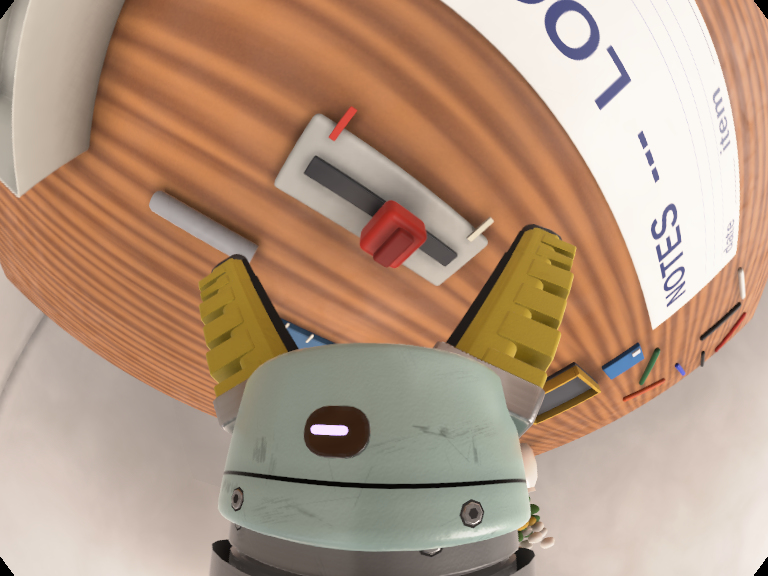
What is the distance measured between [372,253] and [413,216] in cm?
2.8

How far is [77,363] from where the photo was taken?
55.2 cm

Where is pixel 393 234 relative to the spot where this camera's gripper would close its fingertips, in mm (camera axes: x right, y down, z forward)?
(6, -15, 13)

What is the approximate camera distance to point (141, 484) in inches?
20.16

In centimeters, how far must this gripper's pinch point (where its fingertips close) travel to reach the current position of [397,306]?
10.9

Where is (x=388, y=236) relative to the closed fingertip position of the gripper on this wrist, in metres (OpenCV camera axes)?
(0.003, -0.015, 0.018)

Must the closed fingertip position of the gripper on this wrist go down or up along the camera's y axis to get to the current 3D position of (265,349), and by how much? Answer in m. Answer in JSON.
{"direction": "down", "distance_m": 0.026}

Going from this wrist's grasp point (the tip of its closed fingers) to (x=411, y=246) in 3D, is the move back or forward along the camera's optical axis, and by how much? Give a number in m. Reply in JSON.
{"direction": "forward", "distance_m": 0.022}

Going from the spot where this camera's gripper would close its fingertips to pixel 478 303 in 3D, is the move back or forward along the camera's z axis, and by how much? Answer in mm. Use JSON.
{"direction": "back", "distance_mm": 42}

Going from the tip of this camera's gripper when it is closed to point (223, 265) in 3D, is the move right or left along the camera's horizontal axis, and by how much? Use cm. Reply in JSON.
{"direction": "left", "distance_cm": 6.6}

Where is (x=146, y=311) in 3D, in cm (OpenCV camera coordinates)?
(-26.9, 2.7, 24.0)

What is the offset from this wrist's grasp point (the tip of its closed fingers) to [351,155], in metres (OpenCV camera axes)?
(-0.016, -0.059, 0.017)

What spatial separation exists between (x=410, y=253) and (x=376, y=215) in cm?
2.6

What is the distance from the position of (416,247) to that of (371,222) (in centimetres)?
2.6

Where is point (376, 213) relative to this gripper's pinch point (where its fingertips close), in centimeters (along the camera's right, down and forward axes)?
(-0.3, -2.9, 2.4)

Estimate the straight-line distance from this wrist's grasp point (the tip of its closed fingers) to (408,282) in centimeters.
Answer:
9.0

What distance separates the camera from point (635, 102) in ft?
0.317

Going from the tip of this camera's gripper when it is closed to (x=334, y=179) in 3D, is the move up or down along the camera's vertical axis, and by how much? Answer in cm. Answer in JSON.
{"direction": "up", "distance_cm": 4.8}

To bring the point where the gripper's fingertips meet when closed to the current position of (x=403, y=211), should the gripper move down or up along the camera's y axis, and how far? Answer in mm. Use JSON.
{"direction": "up", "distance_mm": 28}

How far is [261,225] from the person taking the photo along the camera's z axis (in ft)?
0.566
